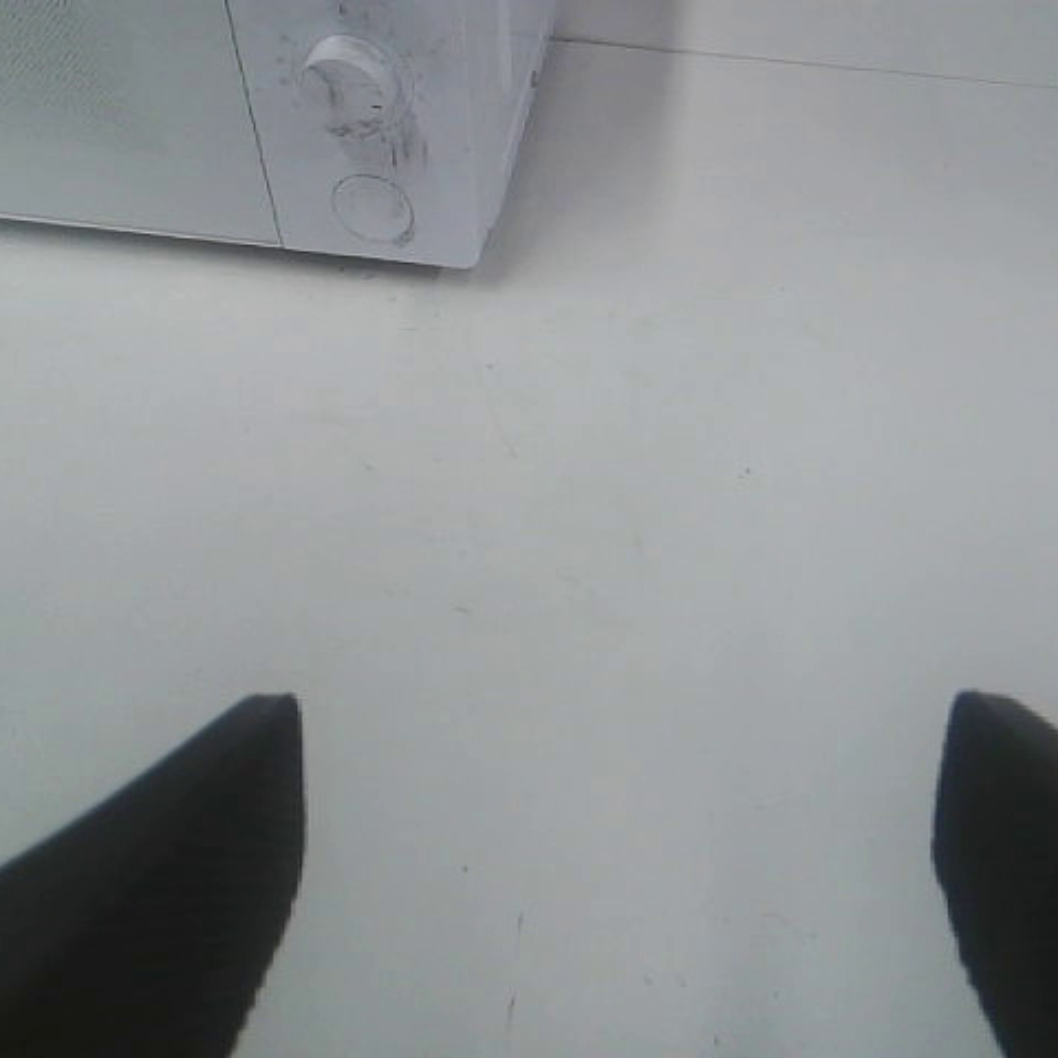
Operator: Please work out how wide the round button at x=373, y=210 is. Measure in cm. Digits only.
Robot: 3.5
